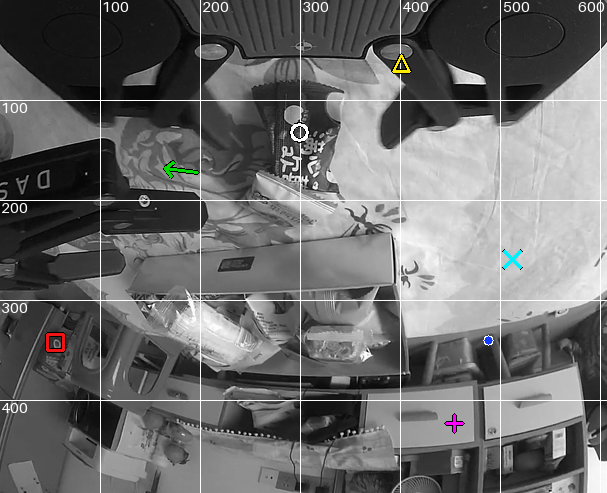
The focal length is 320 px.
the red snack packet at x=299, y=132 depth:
0.15 m
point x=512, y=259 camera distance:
0.24 m
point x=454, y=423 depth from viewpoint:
0.81 m
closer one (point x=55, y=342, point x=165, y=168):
Point x=165, y=168
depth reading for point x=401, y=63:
0.06 m
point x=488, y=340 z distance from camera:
1.00 m
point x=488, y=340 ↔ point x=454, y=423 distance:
0.35 m
